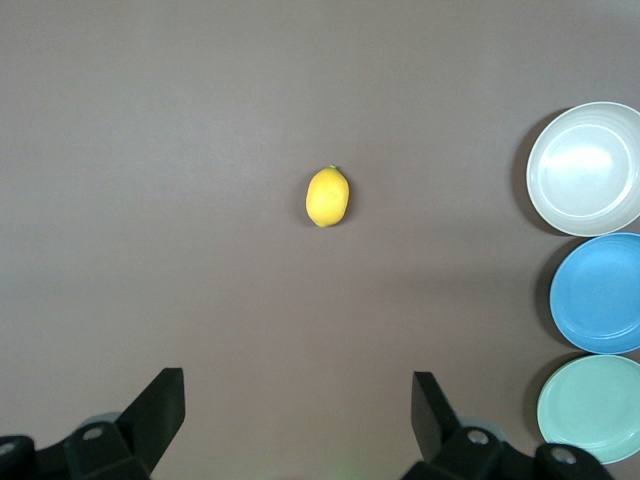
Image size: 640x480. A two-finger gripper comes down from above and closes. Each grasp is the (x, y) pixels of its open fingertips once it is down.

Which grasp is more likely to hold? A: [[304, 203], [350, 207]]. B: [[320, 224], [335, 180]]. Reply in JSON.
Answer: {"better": "A", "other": "finger_hits_object"}

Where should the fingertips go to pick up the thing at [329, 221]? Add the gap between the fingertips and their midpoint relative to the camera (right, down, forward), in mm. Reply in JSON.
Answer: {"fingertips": [[301, 197], [354, 197]], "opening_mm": 80, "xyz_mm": [7, -72, 593]}

